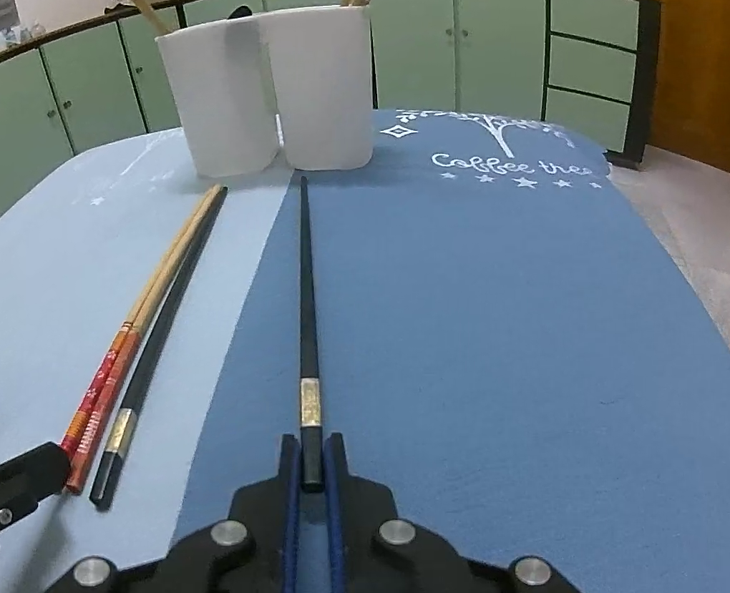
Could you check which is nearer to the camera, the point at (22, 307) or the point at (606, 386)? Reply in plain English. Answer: Should be the point at (606, 386).
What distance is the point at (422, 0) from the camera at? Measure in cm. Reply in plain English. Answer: Roughly 146.1 centimetres from the viewpoint.
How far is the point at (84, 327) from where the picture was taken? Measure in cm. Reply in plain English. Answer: About 19.3 centimetres.
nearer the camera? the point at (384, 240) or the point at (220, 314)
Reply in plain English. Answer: The point at (220, 314) is closer.
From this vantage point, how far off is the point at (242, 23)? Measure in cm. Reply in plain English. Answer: It's roughly 24.3 centimetres from the lens.
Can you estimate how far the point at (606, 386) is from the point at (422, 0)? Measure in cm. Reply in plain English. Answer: Somewhere around 179.8 centimetres.
